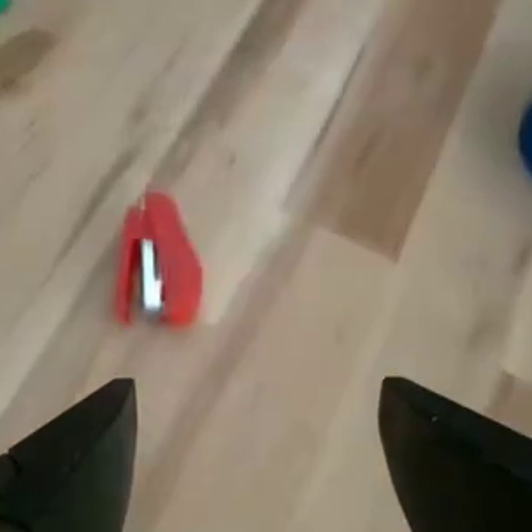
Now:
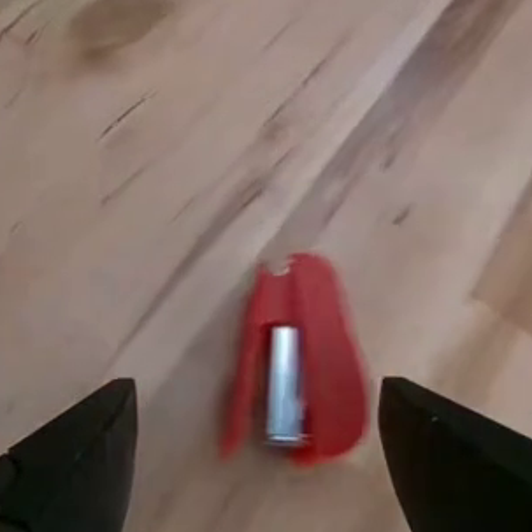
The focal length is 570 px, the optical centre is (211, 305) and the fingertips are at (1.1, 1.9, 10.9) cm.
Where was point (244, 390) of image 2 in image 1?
[128, 284]
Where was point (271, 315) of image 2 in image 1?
[136, 235]
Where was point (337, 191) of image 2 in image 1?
[186, 150]
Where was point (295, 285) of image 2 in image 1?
[149, 215]
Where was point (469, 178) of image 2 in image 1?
[279, 124]
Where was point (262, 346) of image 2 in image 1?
[135, 256]
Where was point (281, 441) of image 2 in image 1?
[151, 309]
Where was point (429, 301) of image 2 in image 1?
[252, 214]
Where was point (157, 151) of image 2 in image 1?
[60, 142]
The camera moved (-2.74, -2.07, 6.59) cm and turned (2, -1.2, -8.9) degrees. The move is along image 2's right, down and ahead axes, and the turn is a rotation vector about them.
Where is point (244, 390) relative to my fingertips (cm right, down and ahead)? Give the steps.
Same point in image 1: (128, 284)
Lens distortion: small
Corrected for the turn = (128, 284) rotated by (-2, 1.2, 8.9) degrees = (143, 292)
Disparity in x = 143 − 244 = -101 px
Pixels from centre = 143 − 211 = -68 px
Depth = (focal length × move right − pixels from centre × move ahead) ÷ disparity = (570 × (-2.74) − (-68) × 6.59) ÷ (-101) = (-1561.8 − (-448.12)) ÷ (-101) = -1113.68 ÷ (-101) = 11.0 cm
Right of the camera = (x − centre x) × depth ÷ focal length = (244 − 211) × 11.0 ÷ 570 = 0.6 cm
Down from the camera = (y − centre y) × depth ÷ focal length = (390 − 305) × 11.0 ÷ 570 = 1.6 cm
Offset = (right, down, depth) − fingertips = (0.6, 1.6, 11.0) − (1.1, 1.9, 10.9) = (-0.5, -0.3, 0.1) cm
Would closing now pinch that exact spot? yes
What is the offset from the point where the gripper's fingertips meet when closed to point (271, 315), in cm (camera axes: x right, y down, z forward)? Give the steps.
Same point in image 1: (136, 235)
Lens distortion: small
Corrected for the turn = (136, 235) rotated by (-2, 1.2, 8.9) degrees = (158, 245)
Disparity in x = 158 − 271 = -113 px
Pixels from centre = 158 − 211 = -53 px
Depth = (focal length × move right − pixels from centre × move ahead) ÷ disparity = (570 × (-2.74) − (-53) × 6.59) ÷ (-113) = (-1561.8 − (-349.27)) ÷ (-113) = -1212.53 ÷ (-113) = 10.7 cm
Right of the camera = (x − centre x) × depth ÷ focal length = (271 − 211) × 10.7 ÷ 570 = 1.1 cm
Down from the camera = (y − centre y) × depth ÷ focal length = (315 − 305) × 10.7 ÷ 570 = 0.2 cm
Offset = (right, down, depth) − fingertips = (1.1, 0.2, 10.7) − (1.1, 1.9, 10.9) = (0.0, -1.7, -0.2) cm
Would closing now pinch that exact spot? maybe
